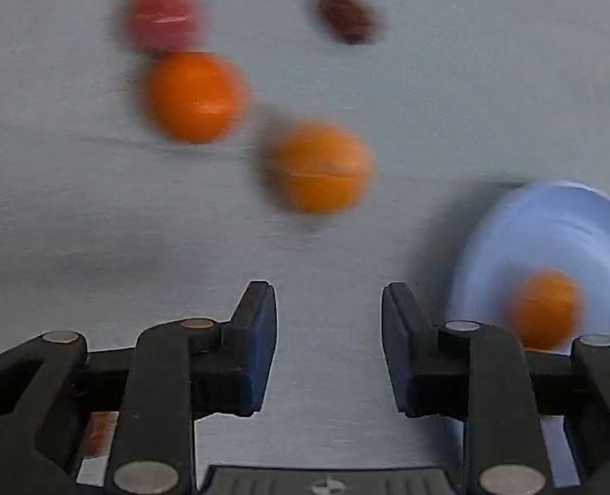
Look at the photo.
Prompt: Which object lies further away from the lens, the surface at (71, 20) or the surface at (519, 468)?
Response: the surface at (71, 20)

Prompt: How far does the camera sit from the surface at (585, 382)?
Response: 8.7 cm

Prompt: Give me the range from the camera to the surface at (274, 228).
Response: 25.6 cm

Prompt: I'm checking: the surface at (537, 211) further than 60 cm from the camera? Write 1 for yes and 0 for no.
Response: 0

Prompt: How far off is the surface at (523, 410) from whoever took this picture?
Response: 7.7 cm

